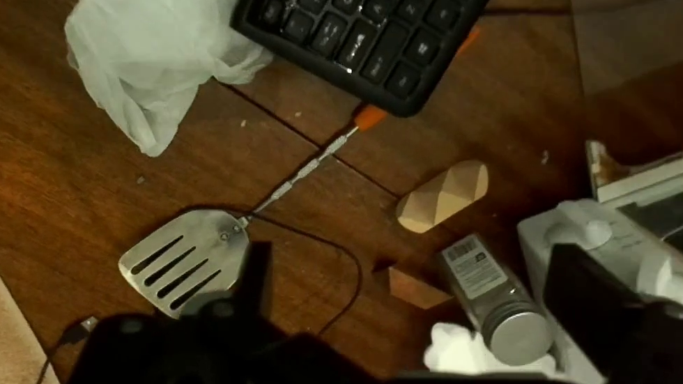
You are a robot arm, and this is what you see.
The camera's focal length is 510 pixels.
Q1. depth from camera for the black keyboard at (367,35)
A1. The black keyboard at (367,35) is at a depth of 33.1 cm.

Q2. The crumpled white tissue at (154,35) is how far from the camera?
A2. The distance from the camera to the crumpled white tissue at (154,35) is 32.1 cm.

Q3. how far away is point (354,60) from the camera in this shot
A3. Point (354,60) lies at roughly 33.5 cm from the camera.

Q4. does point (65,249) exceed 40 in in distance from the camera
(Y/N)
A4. N.

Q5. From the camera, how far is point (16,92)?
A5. From the viewpoint of this photo, point (16,92) is 34.1 cm away.

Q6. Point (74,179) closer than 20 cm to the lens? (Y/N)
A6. N.

